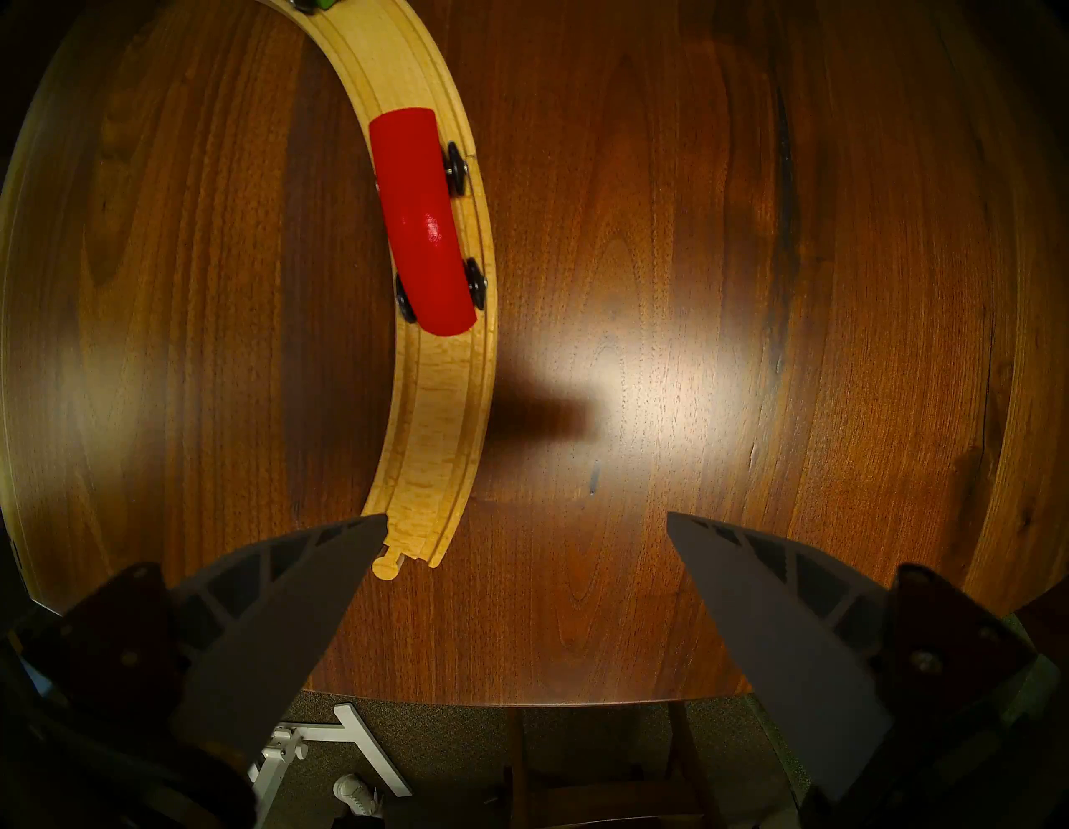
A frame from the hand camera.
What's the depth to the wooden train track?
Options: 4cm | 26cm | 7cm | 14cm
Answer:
14cm
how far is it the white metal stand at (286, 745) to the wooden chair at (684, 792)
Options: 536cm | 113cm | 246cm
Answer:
113cm
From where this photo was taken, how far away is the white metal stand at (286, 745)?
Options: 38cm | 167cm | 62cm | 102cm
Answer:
102cm
